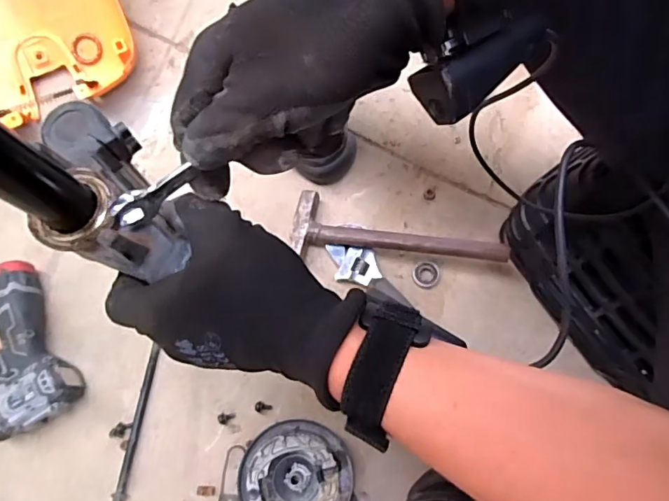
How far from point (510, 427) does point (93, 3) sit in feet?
2.699

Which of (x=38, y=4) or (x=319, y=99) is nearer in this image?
(x=319, y=99)

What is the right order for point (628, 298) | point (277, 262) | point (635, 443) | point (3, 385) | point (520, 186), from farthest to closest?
1. point (520, 186)
2. point (3, 385)
3. point (628, 298)
4. point (277, 262)
5. point (635, 443)

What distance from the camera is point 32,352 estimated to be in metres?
0.623

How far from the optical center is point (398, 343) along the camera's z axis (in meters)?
0.231

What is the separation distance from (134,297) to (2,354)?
0.458 metres

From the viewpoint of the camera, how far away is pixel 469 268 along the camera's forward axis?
0.667m

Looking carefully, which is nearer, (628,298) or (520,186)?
(628,298)

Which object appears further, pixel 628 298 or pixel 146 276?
pixel 628 298

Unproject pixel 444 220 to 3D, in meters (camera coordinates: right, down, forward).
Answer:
(0.154, -0.042, 0.691)

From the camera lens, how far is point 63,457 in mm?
613

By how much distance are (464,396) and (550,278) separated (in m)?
0.414

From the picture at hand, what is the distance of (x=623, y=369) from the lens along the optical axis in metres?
0.542

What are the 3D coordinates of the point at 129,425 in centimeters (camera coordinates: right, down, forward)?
(-25.0, 21.4, 62.3)

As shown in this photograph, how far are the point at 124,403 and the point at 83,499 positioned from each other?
0.113 metres

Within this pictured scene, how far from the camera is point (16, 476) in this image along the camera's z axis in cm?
61.2

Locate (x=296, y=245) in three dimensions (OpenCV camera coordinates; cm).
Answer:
(-4.9, -0.7, 65.6)

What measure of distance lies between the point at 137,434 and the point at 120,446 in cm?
2.3

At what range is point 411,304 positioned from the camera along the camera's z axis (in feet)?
2.191

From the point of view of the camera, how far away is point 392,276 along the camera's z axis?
2.195 ft

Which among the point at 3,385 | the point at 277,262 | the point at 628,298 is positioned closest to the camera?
the point at 277,262

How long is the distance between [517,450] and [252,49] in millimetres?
191

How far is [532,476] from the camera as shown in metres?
0.192
